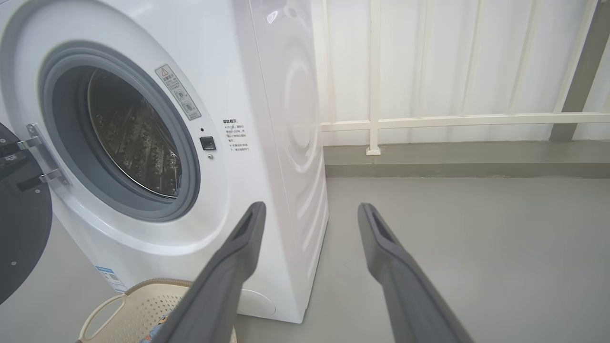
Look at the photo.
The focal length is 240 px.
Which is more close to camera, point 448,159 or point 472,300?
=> point 472,300
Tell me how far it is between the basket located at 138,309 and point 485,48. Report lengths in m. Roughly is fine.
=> about 1.38 metres
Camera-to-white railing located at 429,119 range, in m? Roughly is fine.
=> about 0.99 metres
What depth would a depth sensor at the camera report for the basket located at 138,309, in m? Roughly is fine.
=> about 0.52 metres
